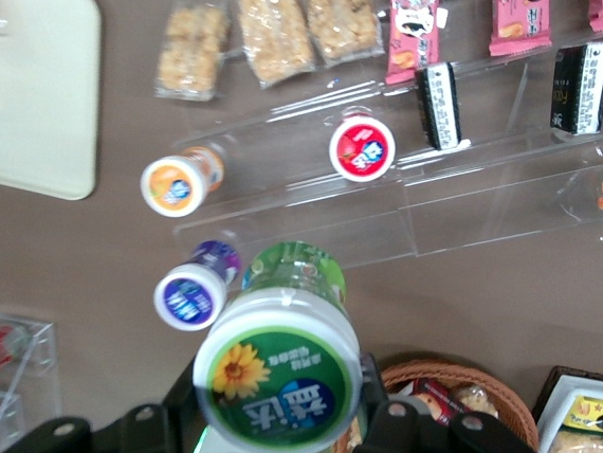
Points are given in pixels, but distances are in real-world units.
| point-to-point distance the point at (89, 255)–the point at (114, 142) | 0.176 metres |
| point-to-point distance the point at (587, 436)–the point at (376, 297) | 0.371 metres |
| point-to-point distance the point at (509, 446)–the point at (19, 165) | 0.659 metres |
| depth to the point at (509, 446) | 0.088 metres |
